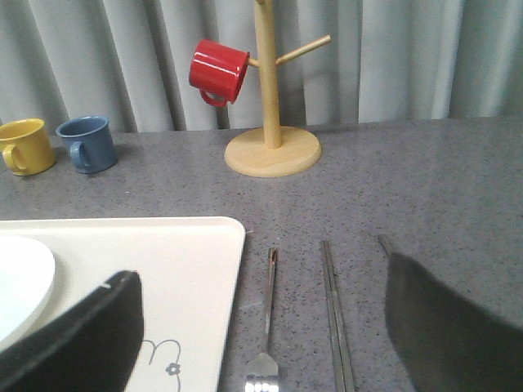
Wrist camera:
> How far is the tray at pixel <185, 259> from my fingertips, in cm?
~33.0 cm.
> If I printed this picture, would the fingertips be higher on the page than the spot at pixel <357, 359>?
Yes.
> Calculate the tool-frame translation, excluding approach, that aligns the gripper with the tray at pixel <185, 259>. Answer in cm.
8.4 cm left, 15.4 cm down.
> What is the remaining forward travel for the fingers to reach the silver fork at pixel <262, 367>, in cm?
~15.3 cm.
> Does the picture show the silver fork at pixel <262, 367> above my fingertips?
No.
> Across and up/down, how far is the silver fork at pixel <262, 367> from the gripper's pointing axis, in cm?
0.1 cm left, 17.7 cm down.
